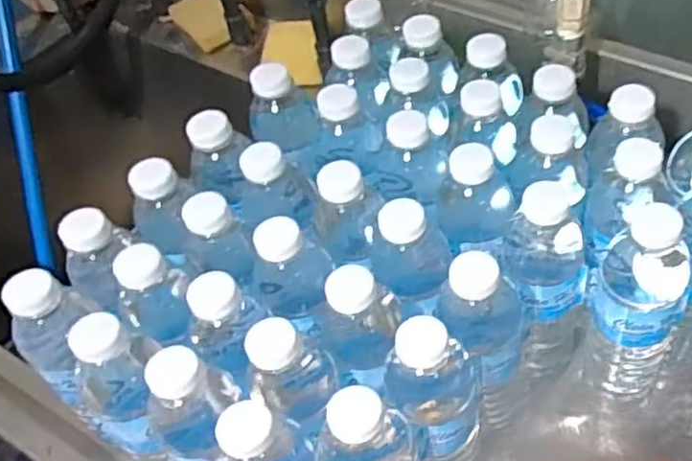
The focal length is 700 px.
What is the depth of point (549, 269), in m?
0.510
